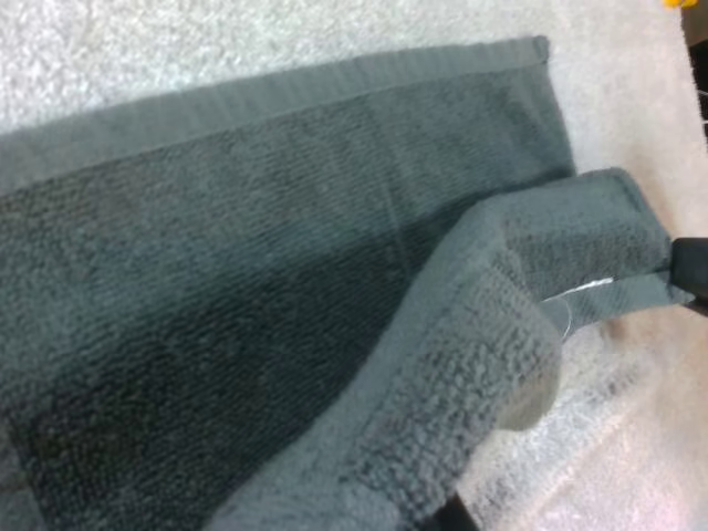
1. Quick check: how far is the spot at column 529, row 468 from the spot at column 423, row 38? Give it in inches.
about 6.9in
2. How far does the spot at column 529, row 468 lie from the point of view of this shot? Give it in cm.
about 27.8cm
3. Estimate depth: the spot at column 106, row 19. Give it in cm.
about 15.4cm
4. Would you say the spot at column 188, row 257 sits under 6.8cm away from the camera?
no
